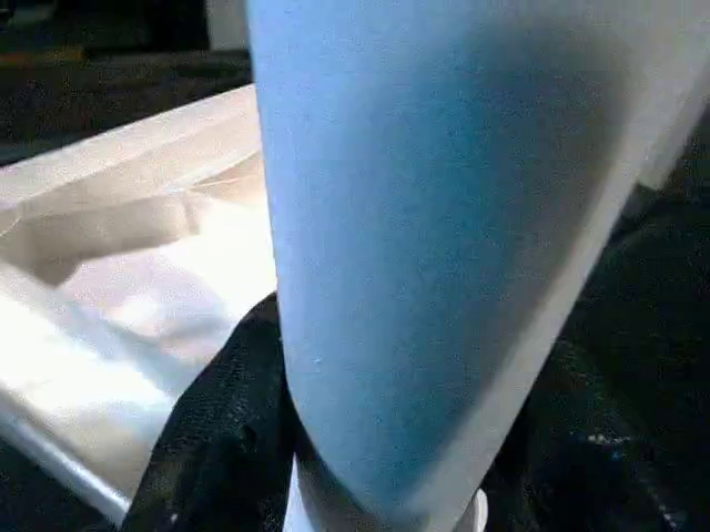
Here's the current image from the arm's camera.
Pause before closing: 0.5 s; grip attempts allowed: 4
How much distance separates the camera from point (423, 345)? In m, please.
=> 0.055 meters.
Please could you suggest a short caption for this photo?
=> Pale object close up, beside an open box
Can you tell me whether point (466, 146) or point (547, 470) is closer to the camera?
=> Point (466, 146).
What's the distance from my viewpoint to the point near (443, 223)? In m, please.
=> 0.046 meters.
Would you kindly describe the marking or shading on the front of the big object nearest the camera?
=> A soft, dark bluish shadow
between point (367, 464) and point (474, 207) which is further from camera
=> Point (367, 464).
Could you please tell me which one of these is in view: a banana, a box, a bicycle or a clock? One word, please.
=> Box
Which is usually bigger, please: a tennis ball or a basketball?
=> A basketball
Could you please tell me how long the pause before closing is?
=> 0.5 seconds
